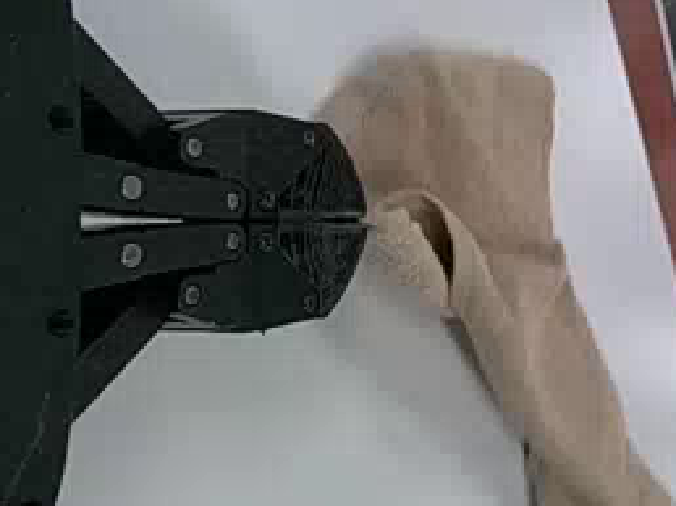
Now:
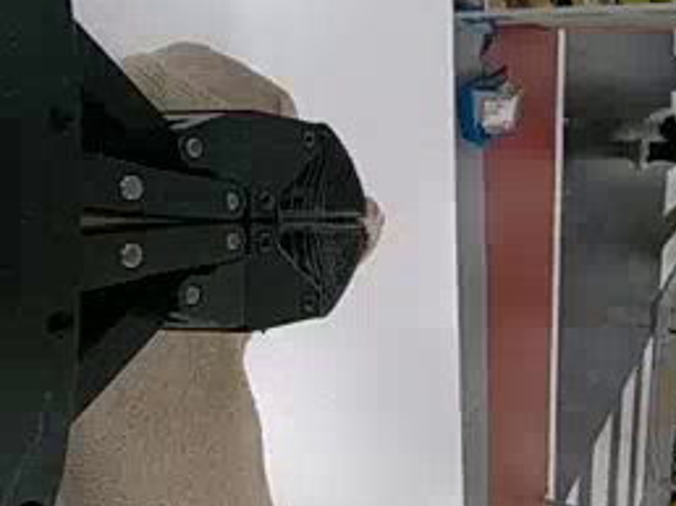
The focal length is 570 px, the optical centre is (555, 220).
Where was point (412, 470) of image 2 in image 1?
[595, 140]
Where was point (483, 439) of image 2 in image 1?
hidden
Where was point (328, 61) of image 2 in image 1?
out of view
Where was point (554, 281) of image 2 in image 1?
[673, 89]
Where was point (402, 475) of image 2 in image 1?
[585, 143]
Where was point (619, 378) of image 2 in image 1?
out of view
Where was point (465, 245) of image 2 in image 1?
hidden
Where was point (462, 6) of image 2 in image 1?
out of view
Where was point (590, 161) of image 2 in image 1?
out of view
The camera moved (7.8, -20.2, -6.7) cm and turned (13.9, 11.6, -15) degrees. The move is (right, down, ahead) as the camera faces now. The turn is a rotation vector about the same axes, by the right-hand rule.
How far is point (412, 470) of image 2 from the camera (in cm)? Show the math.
Same point in image 1: (595, 140)
Lens distortion: small
Corrected for the turn = (595, 140) rotated by (-13.9, -11.6, 15) degrees = (481, 276)
Shift in y = 276 - 470 = -194 px
Pixels from centre = 276 - 220 = 56 px
Depth = (focal length × move down - pixels from centre × move ahead) / shift = (570 × (-20.2) - 56 × (-6.7)) / (-194) = (-11514 - (-375.2)) / (-194) = -11138.8 / (-194) = 57.4 cm
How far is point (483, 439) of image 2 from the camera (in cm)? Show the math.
Same point in image 1: hidden, so can't triangulate
Depth ≈ 260.2 cm
